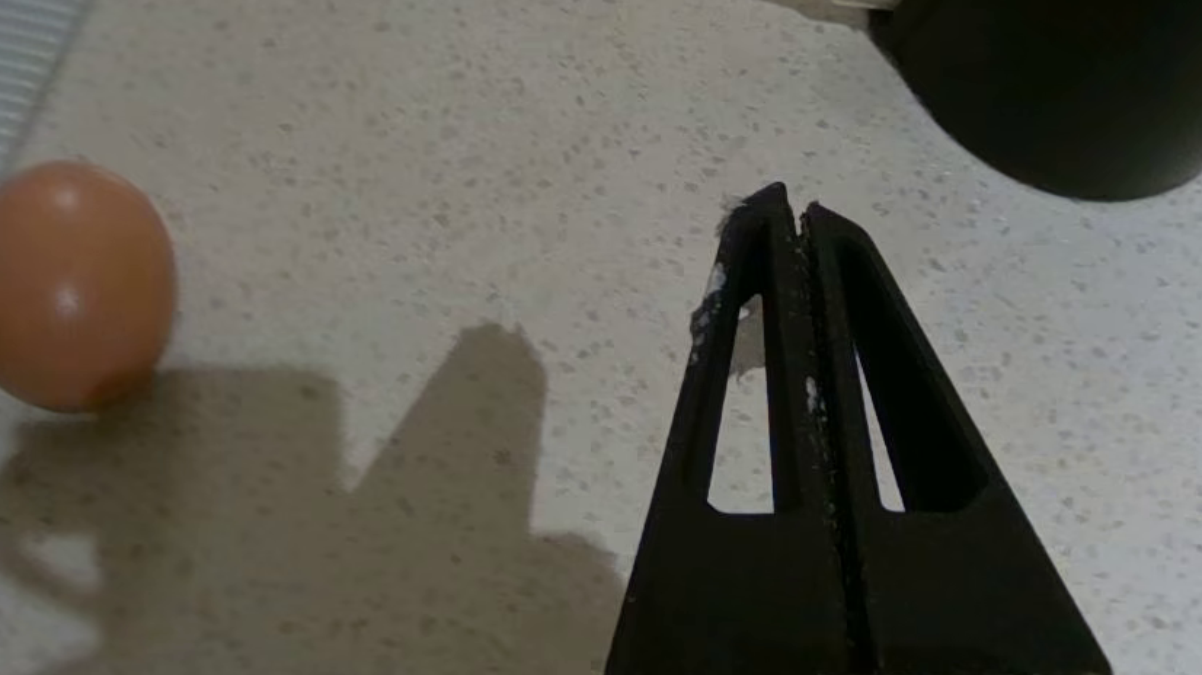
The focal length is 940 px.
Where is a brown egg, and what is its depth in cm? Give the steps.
Position in the image: (63, 287)
Endpoints: (64, 162), (64, 410)
Size in the image = 410 - 162 = 248 px
Actual size ≈ 5.4 cm
Distance = focal length * actual size / size in the image = 940 * 5.4 / 248 = 20.5 cm
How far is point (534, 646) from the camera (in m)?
0.233
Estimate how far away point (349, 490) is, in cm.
23.8
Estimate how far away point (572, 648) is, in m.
0.234
